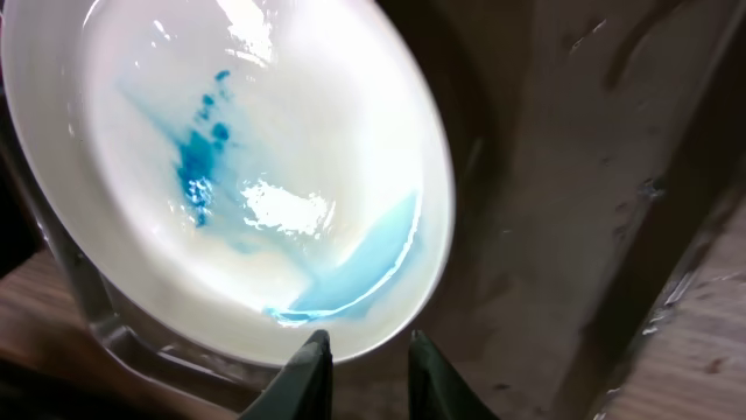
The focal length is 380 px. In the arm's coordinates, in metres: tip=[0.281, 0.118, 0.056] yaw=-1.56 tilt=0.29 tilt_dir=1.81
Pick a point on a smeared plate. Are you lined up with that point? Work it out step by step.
Smeared plate: at (234, 175)
Where the gripper would land: (413, 231)
Gap right in the picture ≈ -0.078 m
Gap up in the picture ≈ 0.012 m
Picture right, in the arm's axes = (cos(yaw), sin(yaw)) = (cos(-1.56), sin(-1.56)) = (0.011, -1.000)
Picture up, in the arm's axes = (-sin(yaw), cos(yaw)) = (1.000, 0.011)
Move = gap right * picture right + gap up * picture up = -0.078 * (0.011, -1.000) + 0.012 * (1.000, 0.011) = (0.011, 0.078) m
Target = tip + move = (0.281, 0.118) + (0.011, 0.078) = (0.292, 0.196) m
Distance to move = sqrt(0.011^2 + 0.078^2) = 0.079 m
Lined up (within 0.02 m)? 0.079 >= 0.02, so no
